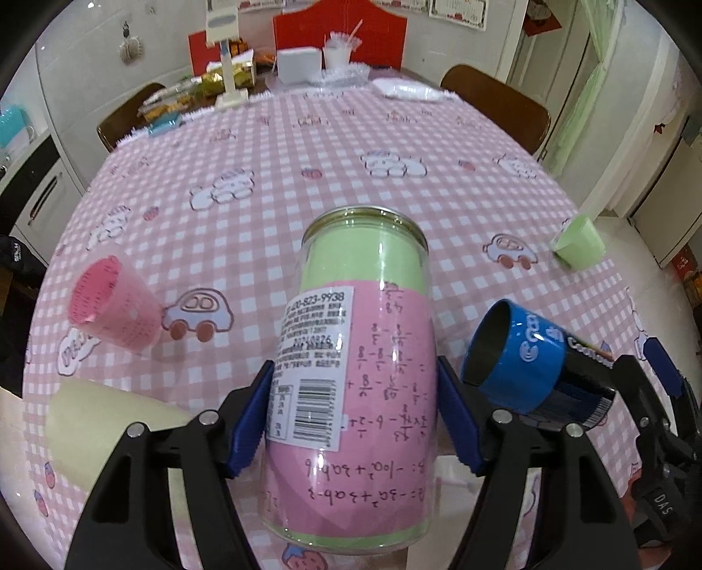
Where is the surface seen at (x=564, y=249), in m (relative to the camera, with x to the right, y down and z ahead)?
(0.226, -0.047, 0.223)

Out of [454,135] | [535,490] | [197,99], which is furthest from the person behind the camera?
[197,99]

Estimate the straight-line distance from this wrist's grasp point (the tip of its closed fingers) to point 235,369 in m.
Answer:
0.092

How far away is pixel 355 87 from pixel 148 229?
19.97 inches

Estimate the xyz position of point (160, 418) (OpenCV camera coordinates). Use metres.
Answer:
(-0.094, 0.060, 0.096)

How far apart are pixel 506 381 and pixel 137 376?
256mm

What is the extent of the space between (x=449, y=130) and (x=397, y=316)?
0.436m

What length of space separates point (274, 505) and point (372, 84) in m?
0.667

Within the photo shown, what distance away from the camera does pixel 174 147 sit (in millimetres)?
326

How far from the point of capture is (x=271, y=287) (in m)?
0.205

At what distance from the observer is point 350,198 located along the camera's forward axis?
26.4 centimetres

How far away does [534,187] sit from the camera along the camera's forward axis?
32.1 cm

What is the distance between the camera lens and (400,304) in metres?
0.097

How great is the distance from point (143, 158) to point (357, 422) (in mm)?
510

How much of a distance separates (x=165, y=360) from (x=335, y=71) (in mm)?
661

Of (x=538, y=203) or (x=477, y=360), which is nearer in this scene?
(x=477, y=360)

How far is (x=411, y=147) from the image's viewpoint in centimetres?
33.1

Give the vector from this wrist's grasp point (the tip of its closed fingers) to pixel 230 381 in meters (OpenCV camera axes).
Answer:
(-0.085, 0.026, 0.034)

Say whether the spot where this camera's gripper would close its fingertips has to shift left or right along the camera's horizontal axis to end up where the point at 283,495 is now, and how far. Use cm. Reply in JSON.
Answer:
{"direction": "left", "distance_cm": 2.3}

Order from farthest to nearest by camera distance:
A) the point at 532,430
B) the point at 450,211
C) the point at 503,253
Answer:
1. the point at 450,211
2. the point at 503,253
3. the point at 532,430

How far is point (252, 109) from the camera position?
15.39 inches

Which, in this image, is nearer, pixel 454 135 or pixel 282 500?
pixel 282 500

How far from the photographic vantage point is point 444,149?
1.114 ft

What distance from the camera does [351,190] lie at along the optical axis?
27.1 centimetres

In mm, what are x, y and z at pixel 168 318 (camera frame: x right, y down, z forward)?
(-152, 20, 184)

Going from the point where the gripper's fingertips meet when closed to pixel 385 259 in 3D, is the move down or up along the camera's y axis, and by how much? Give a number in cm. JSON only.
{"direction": "up", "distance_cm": 4.8}

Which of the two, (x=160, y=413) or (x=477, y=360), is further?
(x=477, y=360)
